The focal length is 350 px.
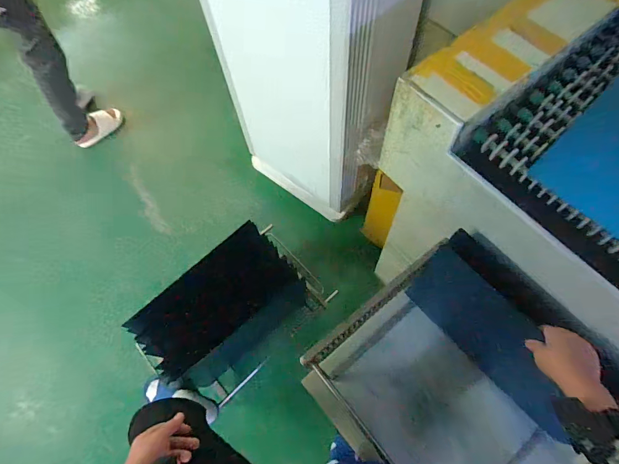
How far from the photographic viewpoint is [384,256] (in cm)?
118.1

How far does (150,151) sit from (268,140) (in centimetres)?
90.3

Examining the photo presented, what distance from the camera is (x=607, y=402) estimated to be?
1.540ft

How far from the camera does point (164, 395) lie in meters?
1.186

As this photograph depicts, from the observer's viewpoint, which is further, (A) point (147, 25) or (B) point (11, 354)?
(A) point (147, 25)

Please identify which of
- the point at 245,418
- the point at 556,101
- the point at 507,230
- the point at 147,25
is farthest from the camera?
the point at 147,25

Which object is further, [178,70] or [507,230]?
[178,70]

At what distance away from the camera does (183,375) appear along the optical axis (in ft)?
4.014

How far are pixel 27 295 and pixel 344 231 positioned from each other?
54.14 inches

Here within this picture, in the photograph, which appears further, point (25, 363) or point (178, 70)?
point (178, 70)

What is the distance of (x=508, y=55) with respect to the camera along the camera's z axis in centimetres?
61.8

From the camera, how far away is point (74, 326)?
1479mm

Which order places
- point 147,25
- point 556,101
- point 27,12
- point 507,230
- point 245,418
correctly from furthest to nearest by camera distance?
point 147,25 → point 27,12 → point 245,418 → point 556,101 → point 507,230

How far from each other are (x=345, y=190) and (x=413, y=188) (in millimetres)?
738

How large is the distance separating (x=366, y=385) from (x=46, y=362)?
4.161 feet

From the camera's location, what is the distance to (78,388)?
4.778ft

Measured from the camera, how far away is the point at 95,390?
4.815 ft

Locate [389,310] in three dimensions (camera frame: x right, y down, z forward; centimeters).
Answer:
(24.4, 23.6, 102.4)

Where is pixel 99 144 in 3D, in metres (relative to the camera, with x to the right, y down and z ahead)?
(-1.202, -0.505, 2.103)

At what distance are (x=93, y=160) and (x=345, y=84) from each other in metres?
1.748

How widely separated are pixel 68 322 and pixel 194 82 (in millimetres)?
1368

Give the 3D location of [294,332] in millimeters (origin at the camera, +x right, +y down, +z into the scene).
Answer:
(-57, 418, 1447)

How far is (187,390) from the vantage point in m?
1.194
